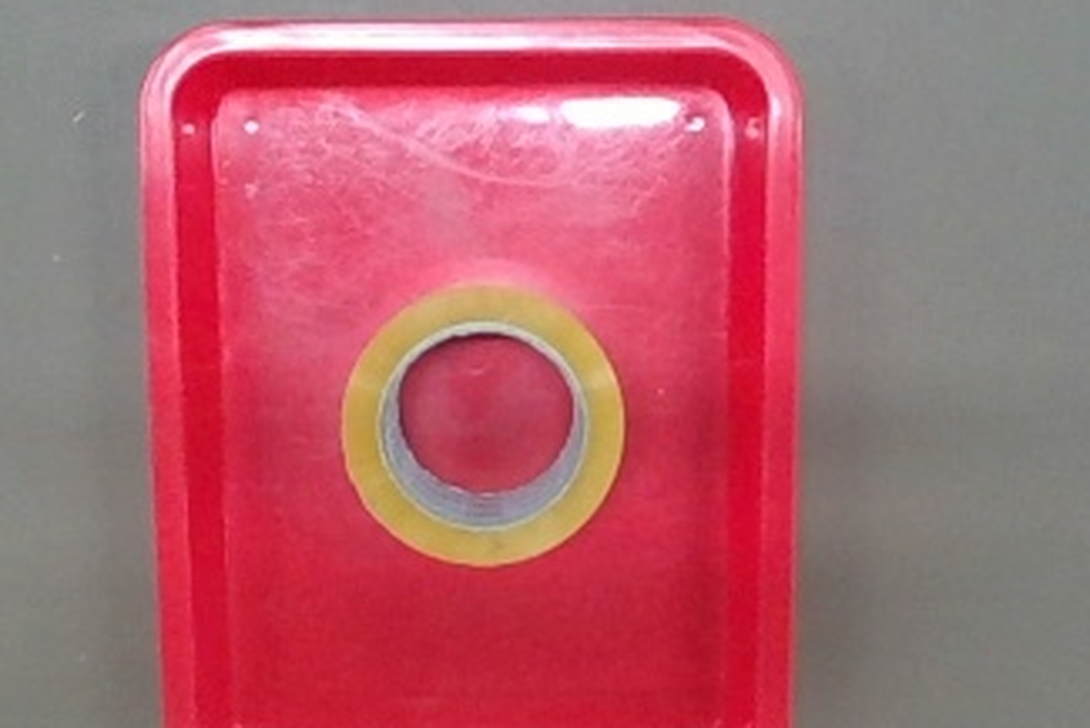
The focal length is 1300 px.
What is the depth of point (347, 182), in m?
0.550
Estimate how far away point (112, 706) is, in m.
0.576
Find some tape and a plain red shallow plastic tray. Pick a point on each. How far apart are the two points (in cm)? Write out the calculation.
Tape: pixel (454, 521), depth: about 52.0 cm
Plain red shallow plastic tray: pixel (477, 266), depth: about 55.4 cm
Offset across the image: about 10.4 cm
Depth offset = 55.4 - 52.0 = 3.4 cm
Total distance = sqrt(offset across the image^2 + depth offset^2) = sqrt(10.4^2 + 3.4^2) = 10.9 cm
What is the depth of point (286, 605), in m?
0.570
